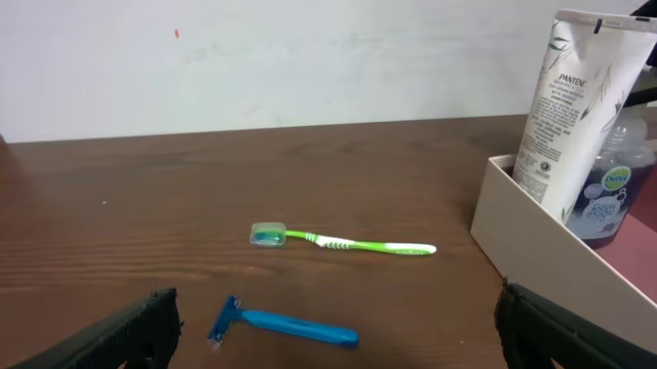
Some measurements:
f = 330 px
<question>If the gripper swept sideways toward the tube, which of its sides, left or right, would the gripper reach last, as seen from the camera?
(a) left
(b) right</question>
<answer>b</answer>
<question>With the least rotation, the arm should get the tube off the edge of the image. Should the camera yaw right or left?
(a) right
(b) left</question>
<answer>b</answer>
